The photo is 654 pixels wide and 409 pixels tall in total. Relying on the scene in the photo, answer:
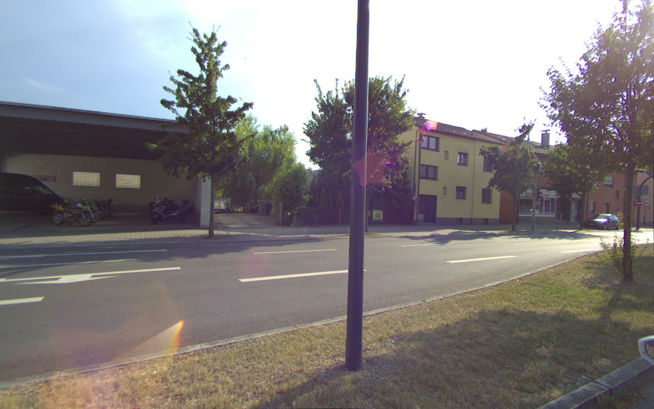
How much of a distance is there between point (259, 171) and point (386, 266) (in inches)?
832

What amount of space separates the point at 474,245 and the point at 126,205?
31609mm

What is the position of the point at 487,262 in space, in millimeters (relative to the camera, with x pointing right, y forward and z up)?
(4305, 9120, -1444)

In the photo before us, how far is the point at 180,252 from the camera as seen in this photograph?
975 cm

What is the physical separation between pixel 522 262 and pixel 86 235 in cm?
1485

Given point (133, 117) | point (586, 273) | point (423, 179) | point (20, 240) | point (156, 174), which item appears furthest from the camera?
point (156, 174)

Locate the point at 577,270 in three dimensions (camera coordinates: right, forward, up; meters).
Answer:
(5.55, 7.51, -1.36)

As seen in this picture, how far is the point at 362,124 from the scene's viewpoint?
269cm

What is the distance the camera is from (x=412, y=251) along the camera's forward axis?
1096cm

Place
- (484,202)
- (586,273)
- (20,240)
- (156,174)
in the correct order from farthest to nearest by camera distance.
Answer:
(156,174) > (484,202) > (20,240) > (586,273)

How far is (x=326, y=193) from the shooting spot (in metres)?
26.7

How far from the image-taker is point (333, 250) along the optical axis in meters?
11.0

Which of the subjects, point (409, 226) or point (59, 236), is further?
point (409, 226)

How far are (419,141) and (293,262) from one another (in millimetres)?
20172

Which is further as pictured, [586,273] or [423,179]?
[423,179]

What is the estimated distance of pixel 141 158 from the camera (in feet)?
107

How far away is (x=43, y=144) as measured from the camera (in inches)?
913

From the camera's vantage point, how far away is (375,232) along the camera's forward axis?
17.5 meters

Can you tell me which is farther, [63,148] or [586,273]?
[63,148]

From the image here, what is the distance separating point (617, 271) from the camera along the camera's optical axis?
21.8ft

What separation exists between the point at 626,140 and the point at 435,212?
20421mm

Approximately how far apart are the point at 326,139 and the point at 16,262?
39.4 ft

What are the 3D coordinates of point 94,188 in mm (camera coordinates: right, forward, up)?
(-21773, 31064, 1644)
